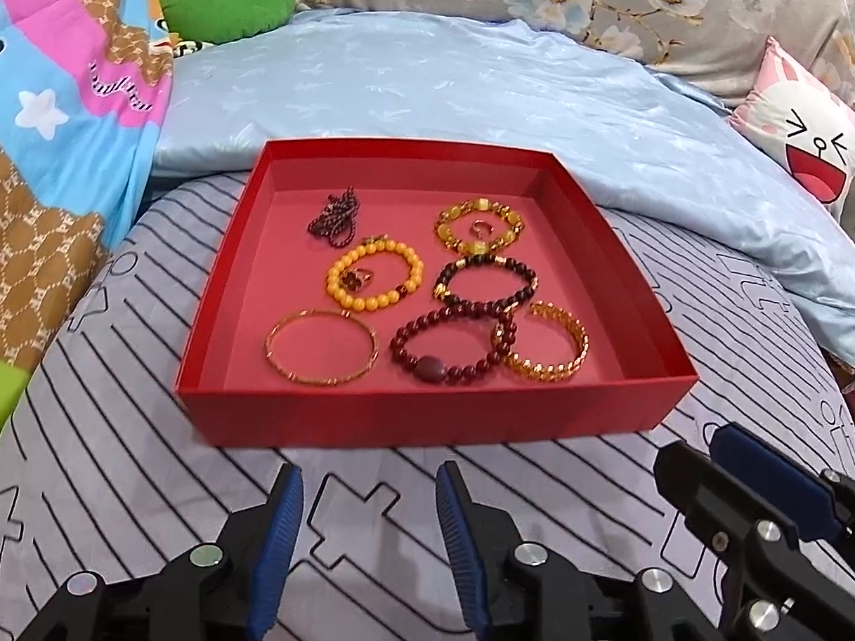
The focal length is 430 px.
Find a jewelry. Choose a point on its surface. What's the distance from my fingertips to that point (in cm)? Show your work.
Where the fingertips would meet: at (366, 473), depth: about 13.1 cm
Jewelry: at (364, 368), depth: about 22.7 cm
Ahead = object depth - fingertip depth = 22.7 - 13.1 = 9.6 cm
Right of the fingertips: about -0.1 cm
Down from the fingertips: about -3.1 cm
Straight-line distance = sqrt(ahead^2 + right^2 + down^2) = sqrt(9.6^2 + (-0.1)^2 + (-3.1)^2) = 10.1 cm
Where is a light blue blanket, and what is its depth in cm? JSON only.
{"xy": [649, 149], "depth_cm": 39.9}
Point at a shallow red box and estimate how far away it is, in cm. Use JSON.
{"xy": [270, 267], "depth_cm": 28.1}
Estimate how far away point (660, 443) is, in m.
0.20
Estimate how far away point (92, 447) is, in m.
0.19
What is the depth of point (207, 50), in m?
0.63
